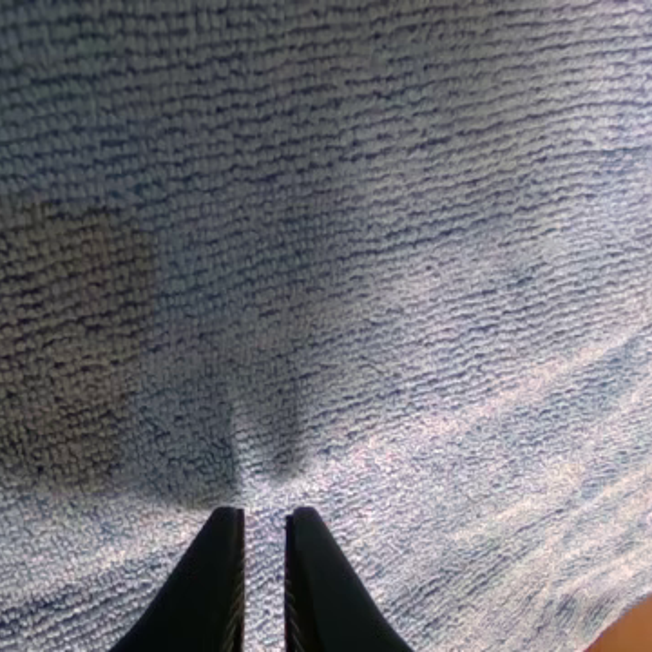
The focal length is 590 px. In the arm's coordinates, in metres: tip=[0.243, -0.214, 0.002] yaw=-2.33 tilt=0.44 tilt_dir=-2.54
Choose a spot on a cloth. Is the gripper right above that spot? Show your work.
Cloth: at (140, 261)
Going straight down, the gripper lands at: (237, 506)
Offset right in the image ≈ -0.012 m
Offset up in the image ≈ 0.048 m
Image right, in the arm's axes = (cos(yaw), sin(yaw)) = (cos(-2.33), sin(-2.33)) = (-0.688, -0.725)
Image up, in the arm's axes = (-sin(yaw), cos(yaw)) = (0.725, -0.688)
Move = offset right * image right + offset up * image up = -0.012 * (-0.688, -0.725) + 0.048 * (0.725, -0.688) = (0.043, -0.024) m
Target = tip + move = (0.243, -0.214) + (0.043, -0.024) = (0.286, -0.238) m
Distance to move = sqrt(0.043^2 + (-0.024)^2) = 0.049 m
Lined up (within 0.02 m)? 0.049 >= 0.02, so no
